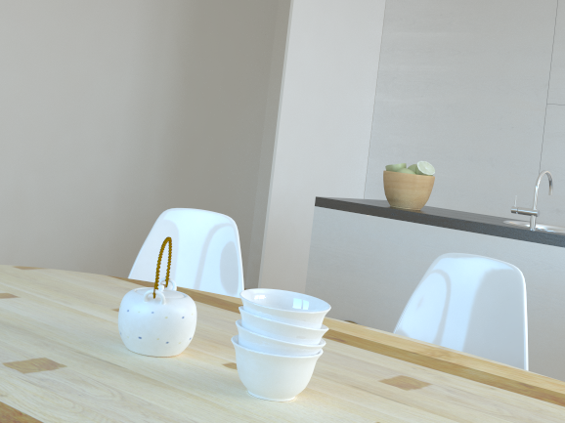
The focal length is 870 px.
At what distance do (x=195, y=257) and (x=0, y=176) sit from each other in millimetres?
2554

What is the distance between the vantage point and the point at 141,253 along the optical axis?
2816 mm

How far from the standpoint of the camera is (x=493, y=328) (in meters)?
2.39

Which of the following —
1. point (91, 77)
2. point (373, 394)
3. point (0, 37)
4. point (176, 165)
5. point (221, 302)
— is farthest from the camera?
point (176, 165)

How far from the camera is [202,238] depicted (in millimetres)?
2841

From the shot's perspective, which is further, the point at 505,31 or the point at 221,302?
the point at 505,31

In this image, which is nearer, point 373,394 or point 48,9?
point 373,394

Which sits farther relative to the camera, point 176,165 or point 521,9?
point 176,165

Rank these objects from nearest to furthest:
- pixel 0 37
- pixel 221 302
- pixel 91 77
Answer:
pixel 221 302, pixel 0 37, pixel 91 77

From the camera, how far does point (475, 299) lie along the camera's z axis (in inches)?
96.1

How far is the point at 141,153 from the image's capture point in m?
5.83

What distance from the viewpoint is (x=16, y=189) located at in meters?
5.07

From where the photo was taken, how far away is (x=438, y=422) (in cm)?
144

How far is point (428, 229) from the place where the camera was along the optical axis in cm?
331

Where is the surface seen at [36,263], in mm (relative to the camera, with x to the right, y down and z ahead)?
(-1507, 319, 5272)

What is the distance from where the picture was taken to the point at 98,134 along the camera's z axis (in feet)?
18.1

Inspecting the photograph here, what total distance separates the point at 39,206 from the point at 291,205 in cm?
155

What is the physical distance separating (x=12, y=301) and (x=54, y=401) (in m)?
0.69

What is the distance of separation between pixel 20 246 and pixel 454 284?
3370 mm

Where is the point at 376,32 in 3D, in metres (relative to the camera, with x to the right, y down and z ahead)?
(0.60, -1.13, 5.46)

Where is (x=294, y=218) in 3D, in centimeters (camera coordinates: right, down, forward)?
(7, 4, 502)

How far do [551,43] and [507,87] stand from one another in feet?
1.12

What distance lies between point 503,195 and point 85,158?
2.56 m
